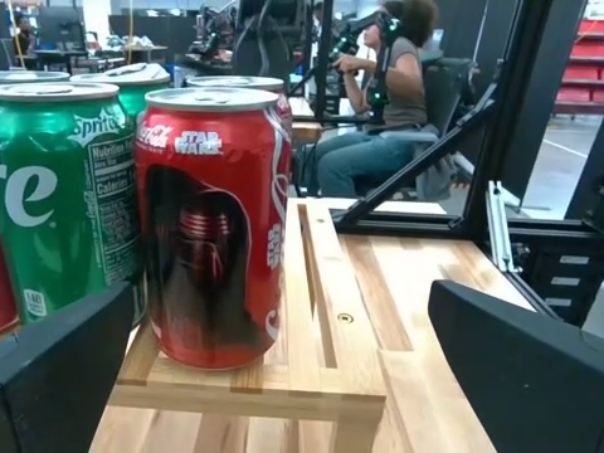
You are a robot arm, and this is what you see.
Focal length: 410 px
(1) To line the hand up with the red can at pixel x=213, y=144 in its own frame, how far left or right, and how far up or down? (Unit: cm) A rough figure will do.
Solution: 2 cm to the left, 4 cm up
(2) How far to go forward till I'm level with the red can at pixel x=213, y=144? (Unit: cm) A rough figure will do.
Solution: 5 cm
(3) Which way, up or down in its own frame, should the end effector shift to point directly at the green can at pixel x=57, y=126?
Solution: Up
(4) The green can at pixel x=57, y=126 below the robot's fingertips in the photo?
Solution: No
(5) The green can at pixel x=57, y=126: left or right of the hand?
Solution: Left
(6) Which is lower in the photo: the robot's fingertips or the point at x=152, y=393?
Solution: The point at x=152, y=393
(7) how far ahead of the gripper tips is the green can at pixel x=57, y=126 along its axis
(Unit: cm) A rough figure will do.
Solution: 6 cm
